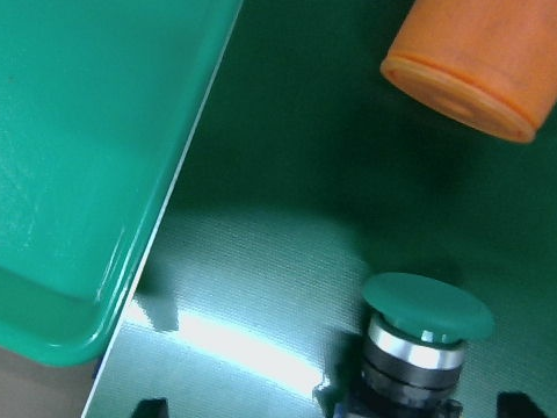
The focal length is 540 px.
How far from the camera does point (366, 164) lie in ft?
0.546

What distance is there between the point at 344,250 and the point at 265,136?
4.3cm

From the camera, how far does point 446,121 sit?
0.534 ft

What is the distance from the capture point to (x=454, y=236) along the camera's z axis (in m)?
0.167

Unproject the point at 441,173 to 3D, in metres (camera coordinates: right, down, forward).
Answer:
(0.050, -0.011, 0.165)

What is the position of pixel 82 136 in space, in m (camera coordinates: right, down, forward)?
(-0.086, -0.032, 0.240)

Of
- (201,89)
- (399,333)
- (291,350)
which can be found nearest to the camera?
(399,333)

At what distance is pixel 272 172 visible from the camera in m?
0.169

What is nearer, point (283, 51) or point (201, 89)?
point (283, 51)

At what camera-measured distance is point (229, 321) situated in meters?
0.175

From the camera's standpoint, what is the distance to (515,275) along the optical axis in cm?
16.6

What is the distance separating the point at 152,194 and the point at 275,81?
0.079 metres

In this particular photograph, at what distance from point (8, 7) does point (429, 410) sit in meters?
0.230

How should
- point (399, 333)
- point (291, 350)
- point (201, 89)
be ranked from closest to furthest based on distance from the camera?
point (399, 333), point (291, 350), point (201, 89)

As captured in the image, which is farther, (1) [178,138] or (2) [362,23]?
(1) [178,138]

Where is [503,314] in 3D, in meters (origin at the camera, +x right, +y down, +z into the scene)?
(0.070, 0.033, 0.168)

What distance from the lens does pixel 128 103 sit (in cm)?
23.7

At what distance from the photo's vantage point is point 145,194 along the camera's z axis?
22.7 cm

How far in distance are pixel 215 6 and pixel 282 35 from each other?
78 millimetres

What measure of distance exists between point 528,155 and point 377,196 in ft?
0.154

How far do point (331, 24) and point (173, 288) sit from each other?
0.315ft

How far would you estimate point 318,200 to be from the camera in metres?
0.169
